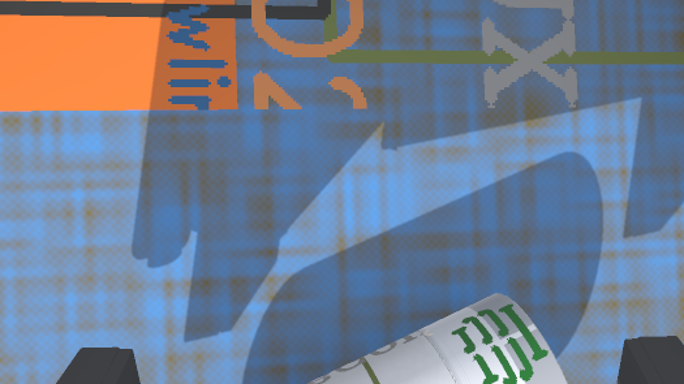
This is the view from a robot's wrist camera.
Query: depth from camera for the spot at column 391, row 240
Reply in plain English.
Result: Roughly 12.1 centimeters.
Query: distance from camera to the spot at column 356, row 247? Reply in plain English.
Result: That's 12.0 centimeters.
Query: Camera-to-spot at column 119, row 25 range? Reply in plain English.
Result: It's roughly 11.7 centimeters from the lens.
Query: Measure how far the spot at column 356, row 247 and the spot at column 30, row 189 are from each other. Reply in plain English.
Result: I'd say 5.4 centimeters.
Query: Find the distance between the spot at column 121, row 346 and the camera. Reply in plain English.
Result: Depth: 11.4 centimeters.
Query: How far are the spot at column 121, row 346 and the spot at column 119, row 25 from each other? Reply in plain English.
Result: Around 5.3 centimeters.
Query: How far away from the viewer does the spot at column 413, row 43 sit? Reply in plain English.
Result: Somewhere near 12.3 centimeters.
